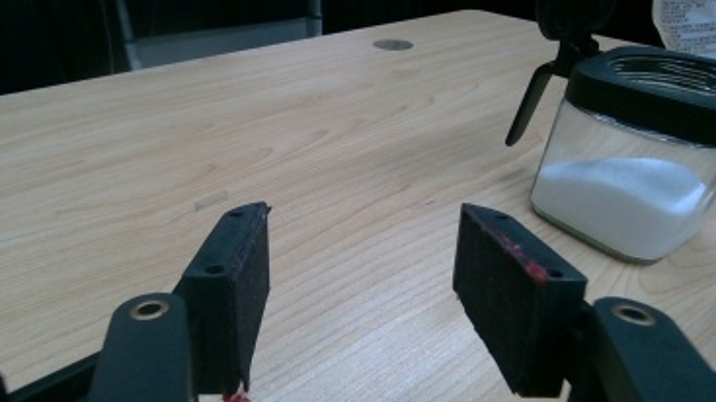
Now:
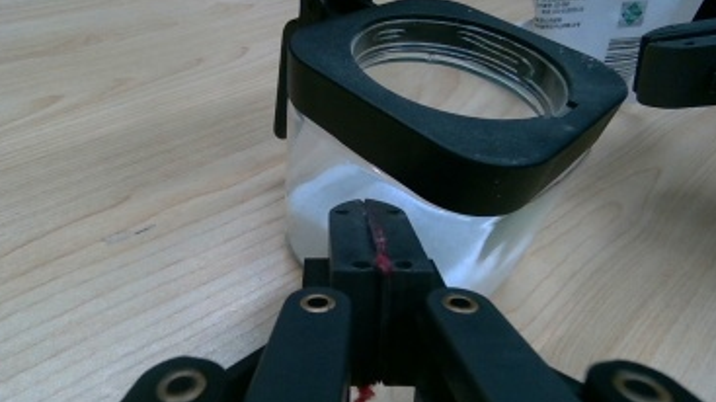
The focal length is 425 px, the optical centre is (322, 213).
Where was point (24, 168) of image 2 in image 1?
[332, 170]
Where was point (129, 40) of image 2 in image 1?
[348, 96]
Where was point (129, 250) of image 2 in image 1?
[428, 213]
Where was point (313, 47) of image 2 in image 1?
[593, 71]
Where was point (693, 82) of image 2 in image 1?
out of view
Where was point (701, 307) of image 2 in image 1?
out of view
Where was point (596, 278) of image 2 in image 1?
out of view
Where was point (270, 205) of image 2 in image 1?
[505, 190]
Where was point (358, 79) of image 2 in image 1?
[632, 83]
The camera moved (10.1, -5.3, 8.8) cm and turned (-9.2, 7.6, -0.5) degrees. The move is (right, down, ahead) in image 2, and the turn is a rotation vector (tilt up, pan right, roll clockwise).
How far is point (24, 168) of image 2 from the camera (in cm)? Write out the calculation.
Match in image 1: (332, 170)
Lens distortion: small
With the camera's turn undone = (332, 170) rotated by (9.2, -7.6, 0.5) degrees = (275, 99)
Disparity in x = 275 - 24 = 251 px
Pixels from centre = 275 - 322 = -47 px
Depth = (focal length × move right - pixels from centre × move ahead) / disparity = (425 × 10.1 - (-47) × 8.8) / 251 = (4292.5 - (-413.6)) / 251 = 4706.1 / 251 = 18.7 cm
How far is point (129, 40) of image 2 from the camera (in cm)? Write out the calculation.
Match in image 1: (348, 96)
Lens distortion: small
With the camera's turn undone = (348, 96) rotated by (9.2, -7.6, 0.5) degrees = (293, 18)
Disparity in x = 293 - 129 = 164 px
Pixels from centre = 293 - 322 = -29 px
Depth = (focal length × move right - pixels from centre × move ahead) / disparity = (425 × 10.1 - (-29) × 8.8) / 164 = (4292.5 - (-255.2)) / 164 = 4547.7 / 164 = 27.7 cm
